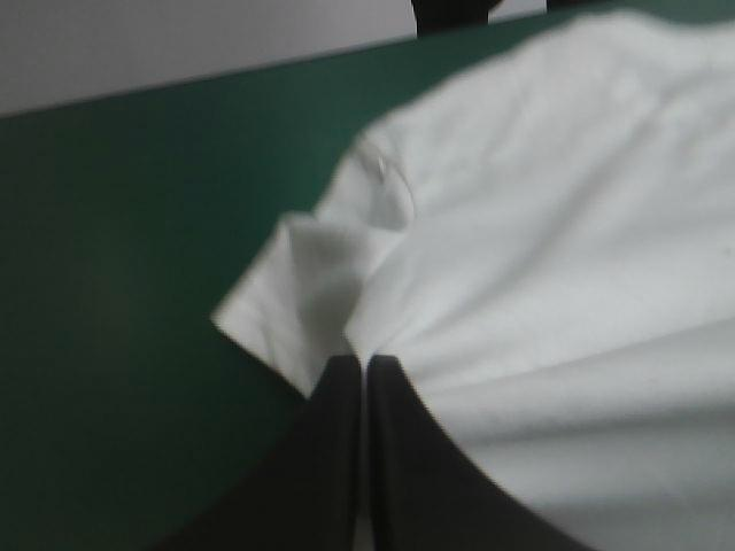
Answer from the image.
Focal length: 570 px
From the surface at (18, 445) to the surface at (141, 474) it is 7 centimetres.
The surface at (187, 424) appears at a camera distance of 32 centimetres.
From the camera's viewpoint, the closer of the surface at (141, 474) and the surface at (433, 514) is the surface at (433, 514).
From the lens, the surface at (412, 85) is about 41 centimetres away.
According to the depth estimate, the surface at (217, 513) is 7 centimetres from the camera.
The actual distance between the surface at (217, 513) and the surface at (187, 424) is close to 27 centimetres.
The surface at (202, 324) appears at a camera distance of 34 centimetres.
